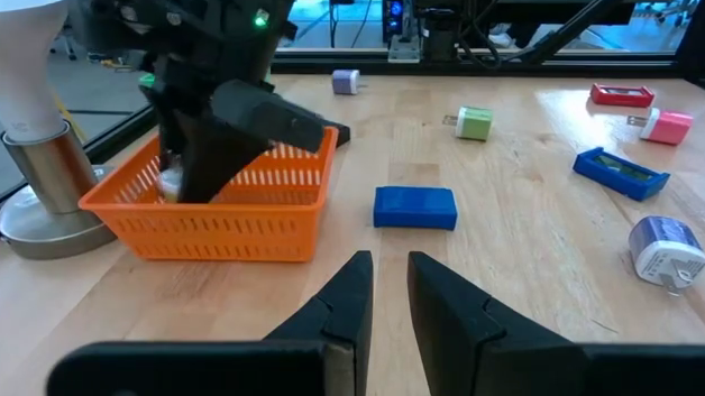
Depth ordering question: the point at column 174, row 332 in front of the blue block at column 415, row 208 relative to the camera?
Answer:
Yes.
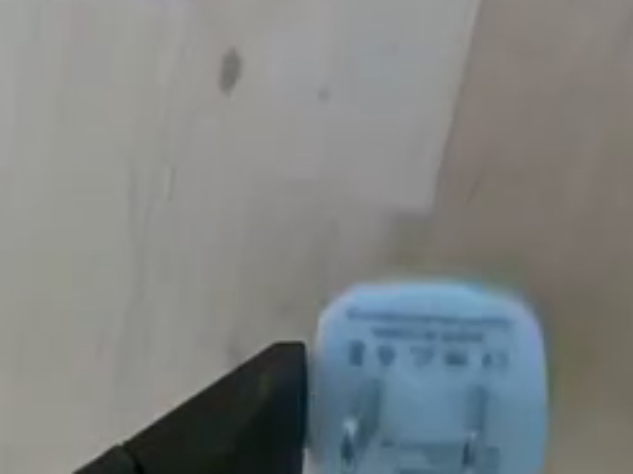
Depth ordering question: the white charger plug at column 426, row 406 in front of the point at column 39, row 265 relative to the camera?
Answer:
Yes.
